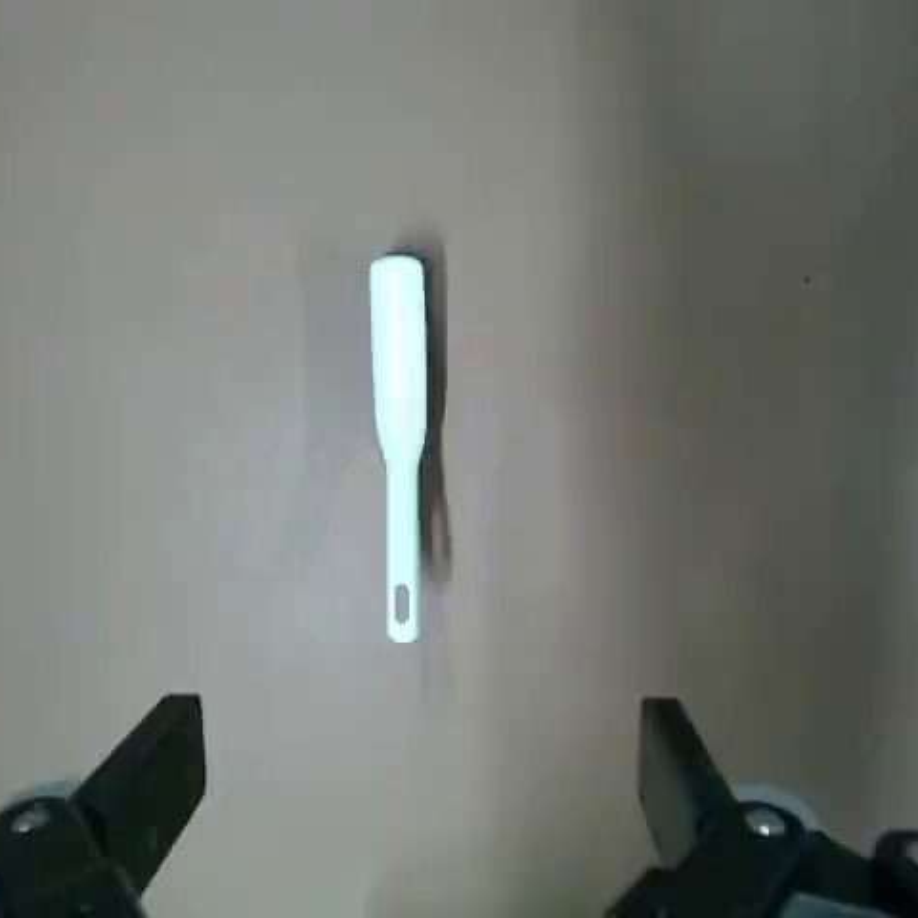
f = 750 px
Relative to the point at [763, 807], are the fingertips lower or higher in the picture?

higher

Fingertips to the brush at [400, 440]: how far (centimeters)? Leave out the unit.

39.7

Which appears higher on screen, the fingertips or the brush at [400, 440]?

the brush at [400, 440]

